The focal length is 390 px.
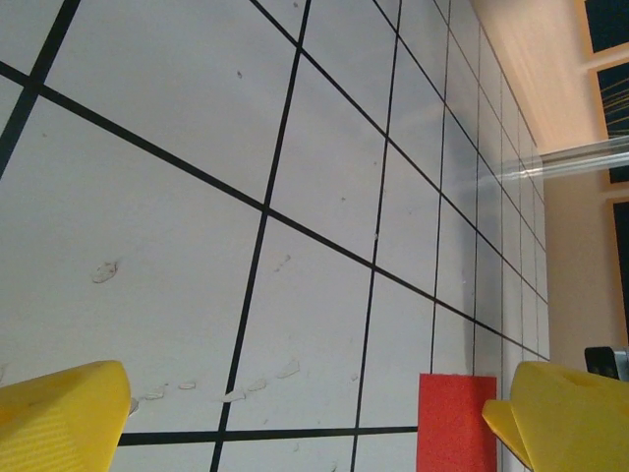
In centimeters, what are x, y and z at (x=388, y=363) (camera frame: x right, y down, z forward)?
(5.1, 8.4, 26.1)

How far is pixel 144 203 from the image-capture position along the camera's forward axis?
141 mm

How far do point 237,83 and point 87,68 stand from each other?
6.7 centimetres

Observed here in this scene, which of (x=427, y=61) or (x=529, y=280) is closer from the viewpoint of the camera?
(x=427, y=61)

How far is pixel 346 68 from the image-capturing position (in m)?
0.254

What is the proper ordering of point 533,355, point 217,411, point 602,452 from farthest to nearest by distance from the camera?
1. point 533,355
2. point 217,411
3. point 602,452

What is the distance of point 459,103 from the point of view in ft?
1.391

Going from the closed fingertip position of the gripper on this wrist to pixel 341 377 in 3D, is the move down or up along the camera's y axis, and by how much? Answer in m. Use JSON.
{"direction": "down", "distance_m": 0.045}

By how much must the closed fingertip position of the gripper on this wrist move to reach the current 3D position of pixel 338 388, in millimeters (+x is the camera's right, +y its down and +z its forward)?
(13, 50, 124)

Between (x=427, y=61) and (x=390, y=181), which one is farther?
(x=427, y=61)

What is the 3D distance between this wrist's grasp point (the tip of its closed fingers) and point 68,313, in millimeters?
82

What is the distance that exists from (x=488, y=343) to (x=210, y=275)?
0.371 meters

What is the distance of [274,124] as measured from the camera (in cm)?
19.7

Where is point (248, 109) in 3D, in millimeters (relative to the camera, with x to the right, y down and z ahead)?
(-31, -61, 185)

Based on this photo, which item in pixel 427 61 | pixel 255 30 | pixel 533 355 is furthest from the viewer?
pixel 533 355

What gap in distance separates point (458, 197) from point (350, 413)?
0.256 m

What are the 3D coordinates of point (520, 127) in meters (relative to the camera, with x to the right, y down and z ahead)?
(0.356, -0.190, 0.662)

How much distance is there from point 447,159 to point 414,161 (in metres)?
0.077

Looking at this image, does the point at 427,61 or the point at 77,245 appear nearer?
the point at 77,245

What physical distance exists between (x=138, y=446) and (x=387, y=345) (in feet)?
0.560

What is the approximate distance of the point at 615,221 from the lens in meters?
0.743

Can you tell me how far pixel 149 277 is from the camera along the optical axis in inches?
5.52

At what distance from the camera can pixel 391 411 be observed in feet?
0.848

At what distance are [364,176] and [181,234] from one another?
0.469 ft

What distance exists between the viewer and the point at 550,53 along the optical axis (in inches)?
23.16

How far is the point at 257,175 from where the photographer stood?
0.185m

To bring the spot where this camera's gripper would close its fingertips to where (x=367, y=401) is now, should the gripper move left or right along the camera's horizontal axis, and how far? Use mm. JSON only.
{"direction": "right", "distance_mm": 32}
